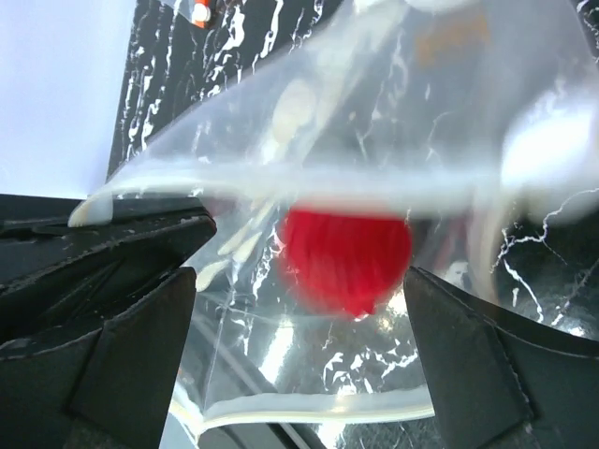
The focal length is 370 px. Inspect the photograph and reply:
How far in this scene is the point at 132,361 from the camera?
95mm

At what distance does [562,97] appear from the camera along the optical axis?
194 millimetres

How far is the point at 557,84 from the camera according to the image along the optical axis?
7.69 inches

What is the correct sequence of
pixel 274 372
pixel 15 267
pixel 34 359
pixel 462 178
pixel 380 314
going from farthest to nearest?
pixel 274 372 → pixel 380 314 → pixel 462 178 → pixel 15 267 → pixel 34 359

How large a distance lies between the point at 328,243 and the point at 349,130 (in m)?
0.134

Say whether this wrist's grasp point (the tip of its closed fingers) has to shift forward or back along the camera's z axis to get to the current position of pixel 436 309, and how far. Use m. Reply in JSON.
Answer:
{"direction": "back", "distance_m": 0.035}

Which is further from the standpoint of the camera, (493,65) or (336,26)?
(336,26)

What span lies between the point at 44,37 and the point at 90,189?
0.243 metres

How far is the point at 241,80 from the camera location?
1.191ft

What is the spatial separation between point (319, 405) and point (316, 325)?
70mm

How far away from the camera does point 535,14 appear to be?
20.0 centimetres

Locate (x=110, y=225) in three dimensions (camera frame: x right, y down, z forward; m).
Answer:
(-0.061, -0.001, 0.116)

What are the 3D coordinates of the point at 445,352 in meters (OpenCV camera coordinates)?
(0.042, 0.036, 0.107)

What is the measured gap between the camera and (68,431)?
0.232 feet

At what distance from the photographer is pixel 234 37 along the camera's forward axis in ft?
1.202

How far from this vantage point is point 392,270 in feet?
0.576

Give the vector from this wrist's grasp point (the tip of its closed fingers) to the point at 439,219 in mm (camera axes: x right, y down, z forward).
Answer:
(91, -25, 91)

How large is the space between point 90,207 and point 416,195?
0.199 m

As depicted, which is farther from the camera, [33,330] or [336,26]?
[336,26]

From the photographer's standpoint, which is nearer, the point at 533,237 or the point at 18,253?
the point at 18,253

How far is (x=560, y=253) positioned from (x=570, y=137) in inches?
2.45

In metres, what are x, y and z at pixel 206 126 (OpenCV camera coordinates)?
(-0.106, -0.111, 0.400)

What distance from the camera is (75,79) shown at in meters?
0.528

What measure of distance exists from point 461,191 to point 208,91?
0.963 feet

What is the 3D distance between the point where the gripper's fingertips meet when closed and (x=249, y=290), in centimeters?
22.8

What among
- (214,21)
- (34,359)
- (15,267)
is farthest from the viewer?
(214,21)

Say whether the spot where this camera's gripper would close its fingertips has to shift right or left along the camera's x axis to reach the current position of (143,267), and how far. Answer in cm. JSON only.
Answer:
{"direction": "left", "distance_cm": 5.4}
